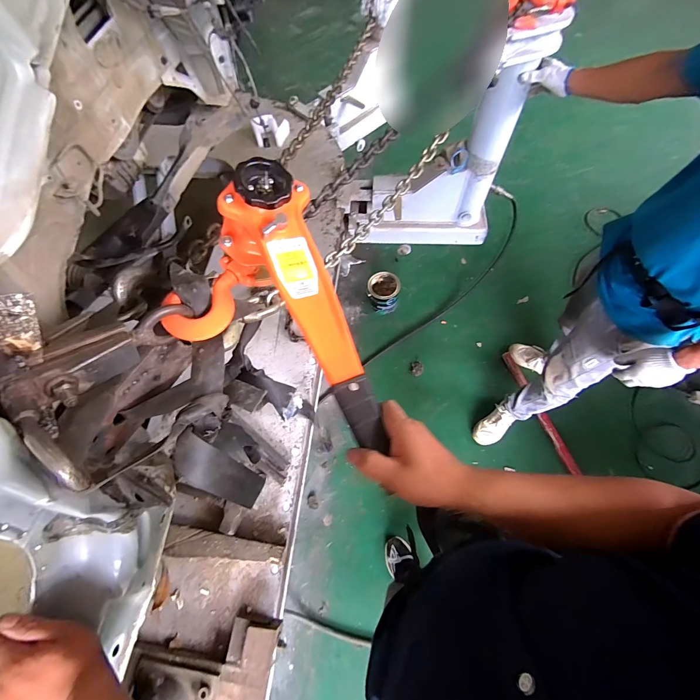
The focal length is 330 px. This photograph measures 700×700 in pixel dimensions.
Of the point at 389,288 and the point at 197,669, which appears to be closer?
the point at 197,669

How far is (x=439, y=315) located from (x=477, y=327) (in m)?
0.204

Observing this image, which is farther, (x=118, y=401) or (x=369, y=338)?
(x=369, y=338)

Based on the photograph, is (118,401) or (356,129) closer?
(118,401)

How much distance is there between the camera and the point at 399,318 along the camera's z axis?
166.2 cm

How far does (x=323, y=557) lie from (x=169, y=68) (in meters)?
1.649

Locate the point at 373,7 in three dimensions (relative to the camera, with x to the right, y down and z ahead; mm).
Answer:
(99, -1425, 1386)

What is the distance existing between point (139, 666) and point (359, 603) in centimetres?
75.3

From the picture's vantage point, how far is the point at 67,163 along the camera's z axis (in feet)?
2.044

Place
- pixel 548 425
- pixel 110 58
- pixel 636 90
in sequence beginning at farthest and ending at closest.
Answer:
1. pixel 548 425
2. pixel 636 90
3. pixel 110 58

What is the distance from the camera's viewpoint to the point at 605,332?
90.6 centimetres

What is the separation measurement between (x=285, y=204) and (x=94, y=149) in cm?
52.1

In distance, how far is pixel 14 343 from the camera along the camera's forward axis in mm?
332

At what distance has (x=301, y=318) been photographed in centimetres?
42.2

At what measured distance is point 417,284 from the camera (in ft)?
6.339

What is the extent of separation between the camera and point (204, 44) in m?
0.858

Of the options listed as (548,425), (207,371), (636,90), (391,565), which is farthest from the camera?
(548,425)

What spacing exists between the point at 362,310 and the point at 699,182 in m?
1.297

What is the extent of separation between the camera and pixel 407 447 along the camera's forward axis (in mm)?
356

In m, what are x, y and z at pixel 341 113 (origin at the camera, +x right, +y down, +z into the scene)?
(-0.044, -1.226, 1.728)

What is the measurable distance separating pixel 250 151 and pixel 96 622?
1.748 metres

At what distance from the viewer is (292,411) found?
785 mm

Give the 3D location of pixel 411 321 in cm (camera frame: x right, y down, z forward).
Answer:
(30.6, -14.2, 166.5)
